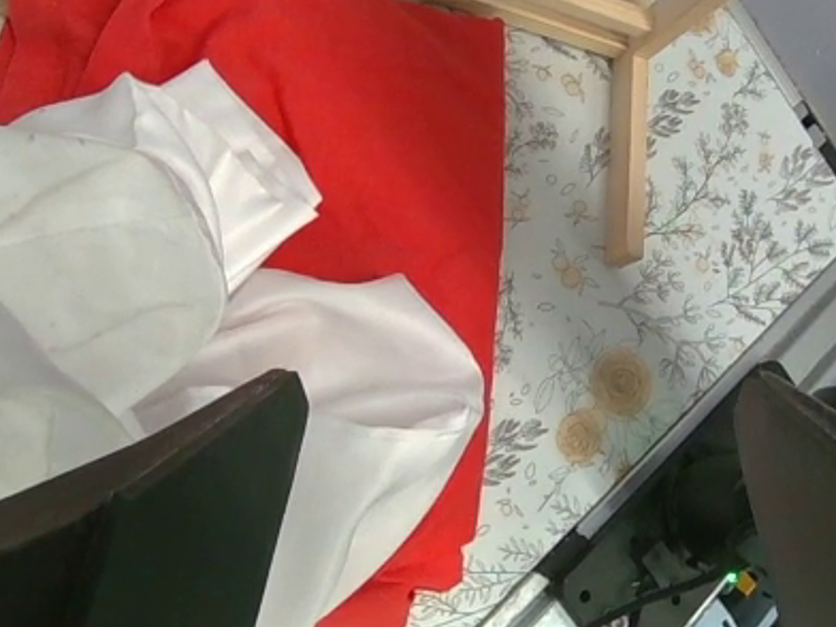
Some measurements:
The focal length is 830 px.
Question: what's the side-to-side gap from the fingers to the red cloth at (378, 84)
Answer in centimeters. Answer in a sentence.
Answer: To be in line with the red cloth at (378, 84), the fingertips should slide 7.6 centimeters to the left.

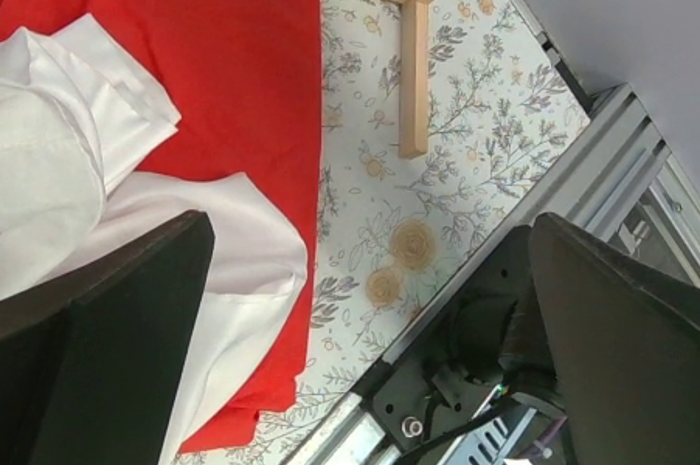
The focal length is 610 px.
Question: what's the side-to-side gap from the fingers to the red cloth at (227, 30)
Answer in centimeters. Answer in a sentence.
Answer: To be in line with the red cloth at (227, 30), the fingertips should slide 10.0 centimeters to the left.

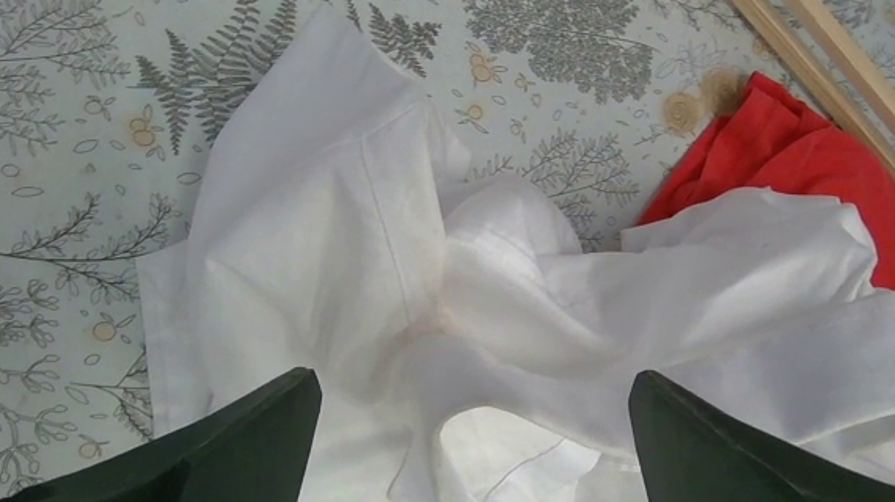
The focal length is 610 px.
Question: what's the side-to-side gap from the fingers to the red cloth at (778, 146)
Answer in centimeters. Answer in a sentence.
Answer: To be in line with the red cloth at (778, 146), the fingertips should slide 19.9 centimeters to the right.

